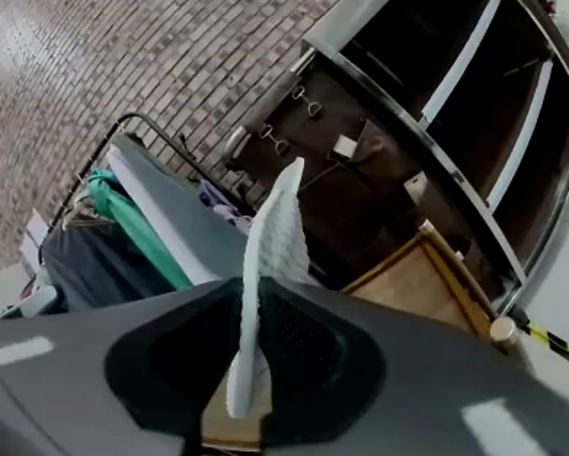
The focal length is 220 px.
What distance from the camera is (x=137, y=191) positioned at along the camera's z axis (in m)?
0.486

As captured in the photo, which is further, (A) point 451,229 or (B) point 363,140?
(A) point 451,229

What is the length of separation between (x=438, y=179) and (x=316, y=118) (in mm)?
313

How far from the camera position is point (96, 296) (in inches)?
23.96

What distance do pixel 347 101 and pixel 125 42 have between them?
116.7 centimetres

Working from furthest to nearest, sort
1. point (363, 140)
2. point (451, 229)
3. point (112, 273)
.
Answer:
1. point (112, 273)
2. point (451, 229)
3. point (363, 140)

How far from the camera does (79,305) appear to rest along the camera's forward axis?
54.6cm

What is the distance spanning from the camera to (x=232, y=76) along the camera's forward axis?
30.57 inches

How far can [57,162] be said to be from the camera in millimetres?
840

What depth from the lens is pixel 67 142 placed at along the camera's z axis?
2.667 feet

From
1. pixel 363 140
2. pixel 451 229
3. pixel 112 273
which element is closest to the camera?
pixel 363 140

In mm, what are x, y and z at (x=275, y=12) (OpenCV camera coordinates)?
(-12, -948, 693)

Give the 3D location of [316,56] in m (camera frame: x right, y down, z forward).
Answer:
(0.077, -0.349, 0.370)

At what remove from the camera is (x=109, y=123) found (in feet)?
2.632

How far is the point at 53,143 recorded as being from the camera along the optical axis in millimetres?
808

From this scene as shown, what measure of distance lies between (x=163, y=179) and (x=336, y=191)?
1.288 feet

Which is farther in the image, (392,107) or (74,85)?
(74,85)

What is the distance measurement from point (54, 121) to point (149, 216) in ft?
3.762

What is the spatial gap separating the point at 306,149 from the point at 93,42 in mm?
1366

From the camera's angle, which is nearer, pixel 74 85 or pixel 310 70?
pixel 310 70

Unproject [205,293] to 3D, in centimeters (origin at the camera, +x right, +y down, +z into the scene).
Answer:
(-3.0, 2.7, 8.5)

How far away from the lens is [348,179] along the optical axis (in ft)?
1.393

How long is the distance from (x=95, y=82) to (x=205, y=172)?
903 mm
